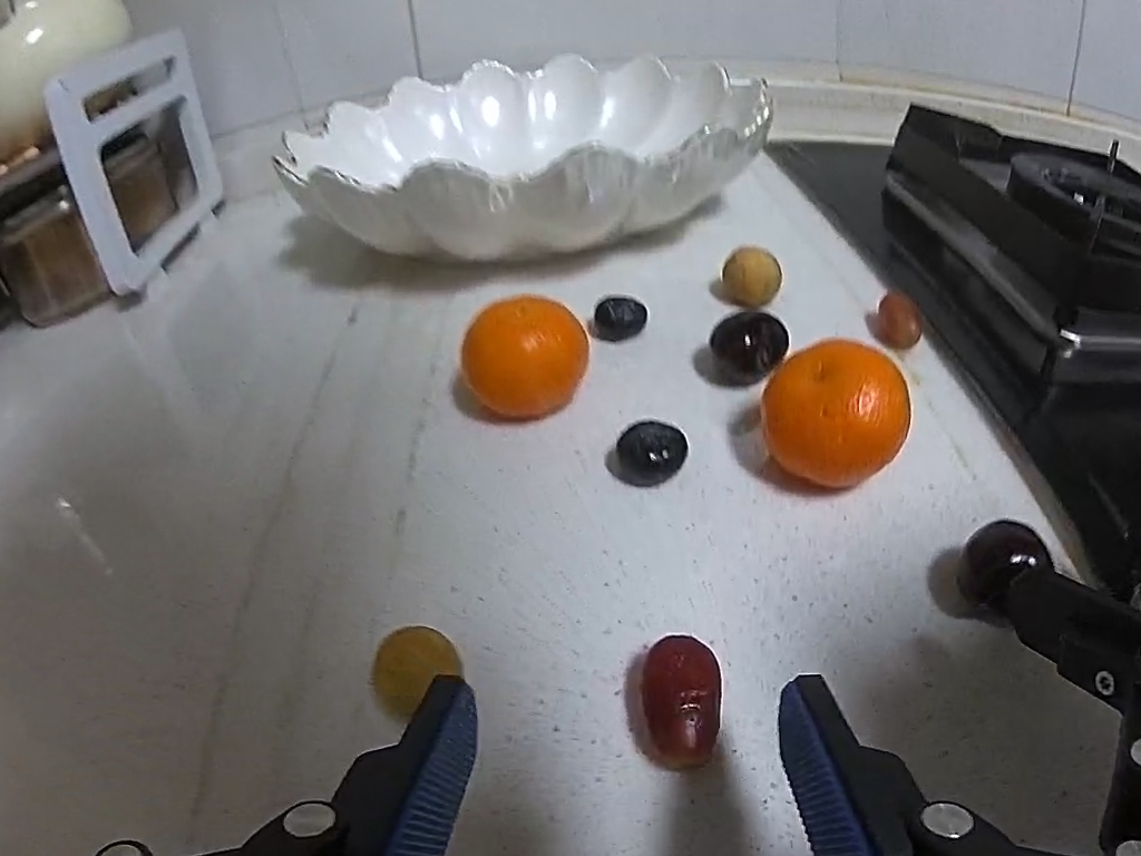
Could you estimate how far the small red oblong fruit @ (680, 679) is from the camera?
A) 15.0 cm
B) 8.7 cm
A
I'm about to grab the small red oblong fruit @ (680, 679). How wide is it?
1.8 cm
how big is the small red oblong fruit @ (680, 679) lengthwise
A) 5.8 cm
B) 3.0 cm
B
